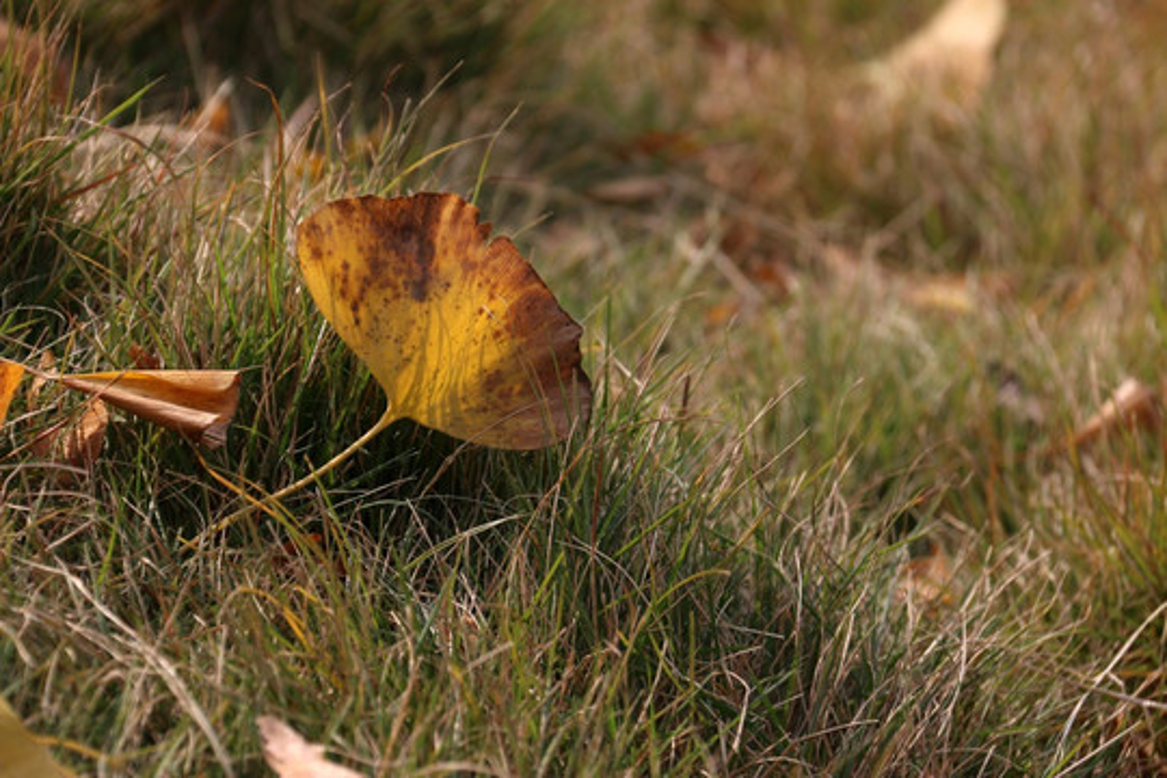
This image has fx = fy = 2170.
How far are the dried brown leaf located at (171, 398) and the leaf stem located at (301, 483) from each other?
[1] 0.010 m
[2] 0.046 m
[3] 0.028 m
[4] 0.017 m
[3]
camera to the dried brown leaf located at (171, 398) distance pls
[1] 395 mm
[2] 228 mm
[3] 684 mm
[1]
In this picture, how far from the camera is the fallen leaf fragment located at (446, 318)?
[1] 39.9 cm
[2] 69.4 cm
[1]
